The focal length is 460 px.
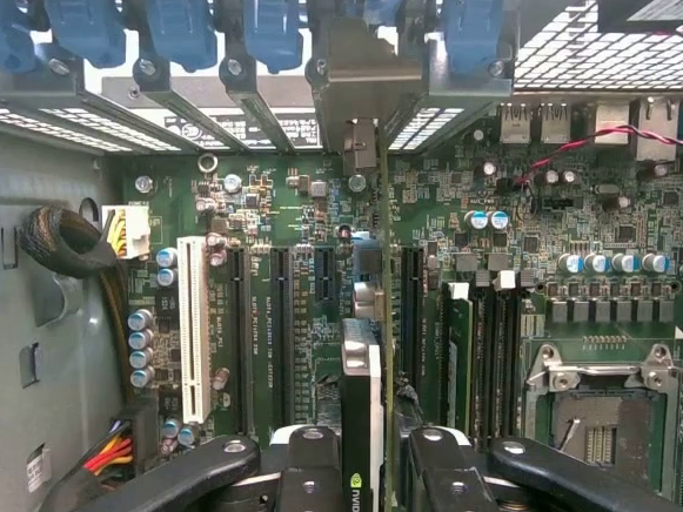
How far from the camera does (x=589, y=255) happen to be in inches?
8.69

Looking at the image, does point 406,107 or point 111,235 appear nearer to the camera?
point 406,107

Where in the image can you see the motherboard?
(260, 203)

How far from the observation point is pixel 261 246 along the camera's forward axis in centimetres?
22.0

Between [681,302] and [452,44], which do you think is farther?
[681,302]

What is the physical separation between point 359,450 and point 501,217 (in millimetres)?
135

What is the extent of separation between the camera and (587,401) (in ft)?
0.74

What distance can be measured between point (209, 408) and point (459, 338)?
0.398ft

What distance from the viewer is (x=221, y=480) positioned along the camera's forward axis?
8.8cm

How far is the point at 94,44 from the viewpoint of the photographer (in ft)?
0.32

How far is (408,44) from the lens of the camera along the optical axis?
107 mm

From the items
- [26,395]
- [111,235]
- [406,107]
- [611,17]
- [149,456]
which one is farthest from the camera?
[149,456]

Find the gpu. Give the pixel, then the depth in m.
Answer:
(361,381), 0.123 m

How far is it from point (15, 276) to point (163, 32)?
0.366ft

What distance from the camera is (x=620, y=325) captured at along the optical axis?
22.5cm

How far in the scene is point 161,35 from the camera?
0.307ft

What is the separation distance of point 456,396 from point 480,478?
5.18 inches

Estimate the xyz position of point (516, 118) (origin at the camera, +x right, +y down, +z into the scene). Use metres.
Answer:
(0.077, -0.060, 0.201)

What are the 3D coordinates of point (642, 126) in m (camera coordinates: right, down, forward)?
(0.124, -0.054, 0.189)
